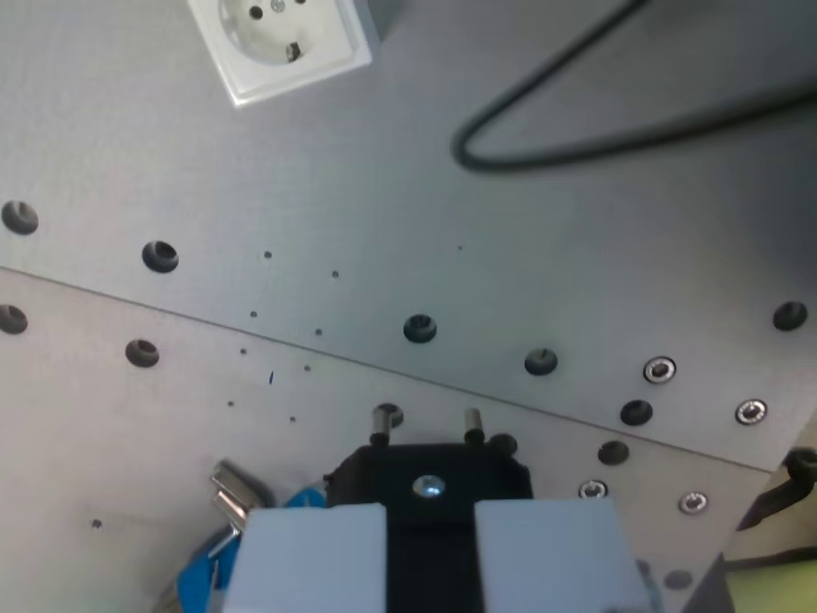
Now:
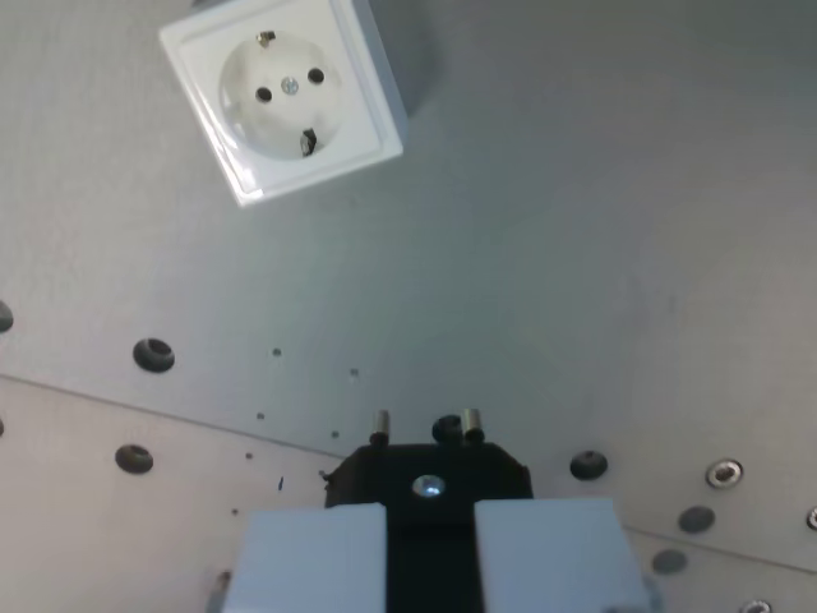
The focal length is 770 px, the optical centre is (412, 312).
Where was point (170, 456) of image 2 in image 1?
[174, 351]
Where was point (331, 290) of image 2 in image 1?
[314, 198]
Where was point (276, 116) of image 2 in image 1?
[266, 32]
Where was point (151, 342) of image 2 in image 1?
[158, 244]
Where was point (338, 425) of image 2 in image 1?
[322, 324]
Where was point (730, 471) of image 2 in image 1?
[665, 368]
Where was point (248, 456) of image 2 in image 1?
[242, 352]
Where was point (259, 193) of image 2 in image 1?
[250, 96]
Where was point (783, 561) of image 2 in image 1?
[715, 454]
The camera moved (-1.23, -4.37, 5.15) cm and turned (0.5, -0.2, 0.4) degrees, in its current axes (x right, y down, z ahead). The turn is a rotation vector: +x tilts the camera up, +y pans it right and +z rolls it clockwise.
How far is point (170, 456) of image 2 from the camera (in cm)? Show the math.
Same point in image 1: (174, 351)
Lens distortion: small
Corrected for the turn = (174, 351) rotated by (-0.5, 0.2, -0.4) degrees = (177, 359)
Parallax in y = 359 − 456 = -97 px
Pixels from centre = 359 − 312 = 47 px
Depth = (focal length × move down − pixels from centre × move ahead) / parallax = (770 × (-4.37) − 47 × 5.15) / (-97) = (-3364.9 − 242.05) / (-97) = -3606.95 / (-97) = 37.2 cm
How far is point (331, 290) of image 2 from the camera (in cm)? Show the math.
Same point in image 1: (314, 198)
Lens distortion: small
Corrected for the turn = (314, 198) rotated by (-0.5, 0.2, -0.4) degrees = (316, 206)
Parallax in y = 206 − 290 = -84 px
Pixels from centre = 206 − 312 = -106 px
Depth = (focal length × move down − pixels from centre × move ahead) / parallax = (770 × (-4.37) − (-106) × 5.15) / (-84) = (-3364.9 − (-545.9)) / (-84) = -2819 / (-84) = 33.6 cm
